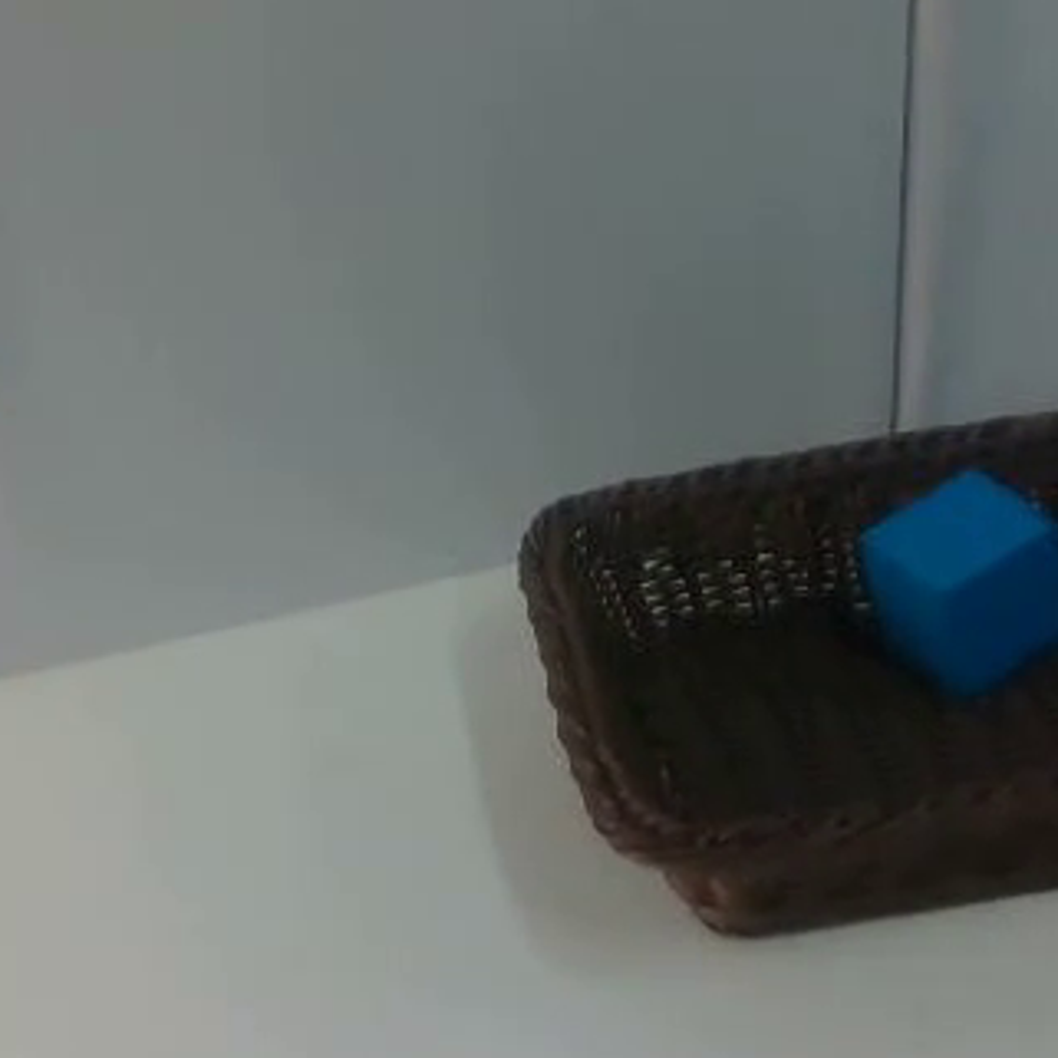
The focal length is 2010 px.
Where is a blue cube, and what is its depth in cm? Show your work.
Position in the image: (964, 565)
Endpoints: (922, 499), (1019, 664)
Size in pixels = √((1019 - 922)² + (664 - 499)²) = 191 px
Physical size ≈ 6.7 cm
Distance = focal length × physical size / size in pixels = 2010 × 6.7 / 191 = 70.5 cm
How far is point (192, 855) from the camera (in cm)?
71.3
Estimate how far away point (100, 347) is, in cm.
71.4
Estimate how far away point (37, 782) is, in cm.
74.9
